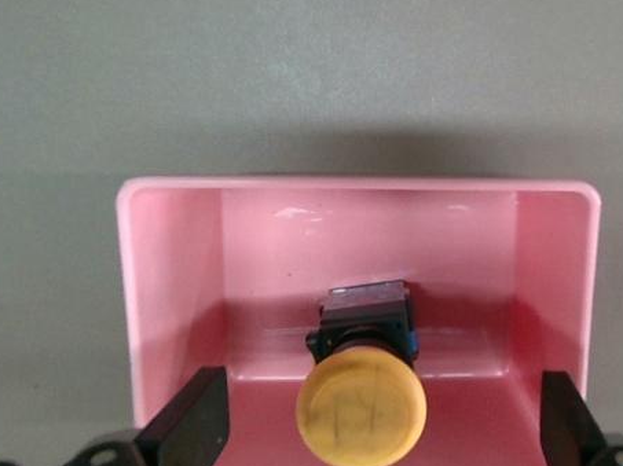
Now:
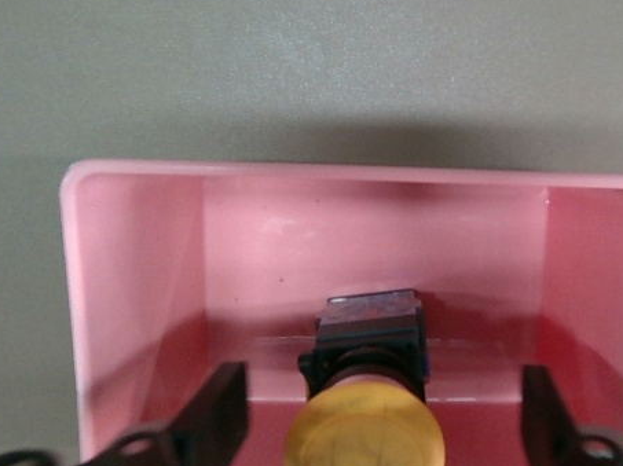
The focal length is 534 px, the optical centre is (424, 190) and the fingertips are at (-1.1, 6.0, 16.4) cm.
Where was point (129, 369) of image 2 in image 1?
[168, 349]
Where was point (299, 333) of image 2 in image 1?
[305, 322]
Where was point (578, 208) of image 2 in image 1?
[539, 208]
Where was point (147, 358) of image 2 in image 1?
[181, 340]
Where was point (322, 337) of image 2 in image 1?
[325, 319]
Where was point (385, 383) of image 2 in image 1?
[377, 351]
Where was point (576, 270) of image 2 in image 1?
[539, 261]
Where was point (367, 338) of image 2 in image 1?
[363, 320]
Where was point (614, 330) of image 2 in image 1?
[566, 309]
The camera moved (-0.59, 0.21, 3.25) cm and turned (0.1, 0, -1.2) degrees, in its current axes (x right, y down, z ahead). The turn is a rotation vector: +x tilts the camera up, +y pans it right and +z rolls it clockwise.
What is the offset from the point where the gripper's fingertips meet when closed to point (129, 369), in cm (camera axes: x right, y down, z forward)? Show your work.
Match in image 1: (168, 349)
Lens distortion: small
Corrected for the turn = (168, 349) rotated by (-0.1, 0, 1.2) degrees = (165, 345)
Disparity in x = 165 − 129 = 36 px
Pixels from centre = 165 − 424 = -259 px
Depth = (focal length × move right − pixels from centre × move ahead) ÷ disparity = (534 × (-0.59) − (-259) × 3.25) ÷ 36 = (-315.06 − (-841.75)) ÷ 36 = 526.69 ÷ 36 = 14.6 cm
Right of the camera = (x − centre x) × depth ÷ focal length = (129 − 424) × 14.6 ÷ 534 = -8.1 cm
Down from the camera = (y − centre y) × depth ÷ focal length = (369 − 190) × 14.6 ÷ 534 = 4.9 cm
Offset = (right, down, depth) − fingertips = (-8.1, 4.9, 14.6) − (-1.1, 6.0, 16.4) = (-7.0, -1.1, -1.8) cm
Between the fingers? no
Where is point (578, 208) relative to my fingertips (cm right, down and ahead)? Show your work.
Match in image 1: (539, 208)
Lens distortion: small
Corrected for the turn = (539, 208) rotated by (-0.1, 0, 1.2) degrees = (539, 211)
Disparity in x = 539 − 578 = -39 px
Pixels from centre = 539 − 424 = 115 px
Depth = (focal length × move right − pixels from centre × move ahead) ÷ disparity = (534 × (-0.59) − 115 × 3.25) ÷ (-39) = (-315.06 − 373.75) ÷ (-39) = -688.81 ÷ (-39) = 17.7 cm
Right of the camera = (x − centre x) × depth ÷ focal length = (578 − 424) × 17.7 ÷ 534 = 5.1 cm
Down from the camera = (y − centre y) × depth ÷ focal length = (208 − 190) × 17.7 ÷ 534 = 0.6 cm
Offset = (right, down, depth) − fingertips = (5.1, 0.6, 17.7) − (-1.1, 6.0, 16.4) = (6.2, -5.4, 1.3) cm
Between the fingers? no
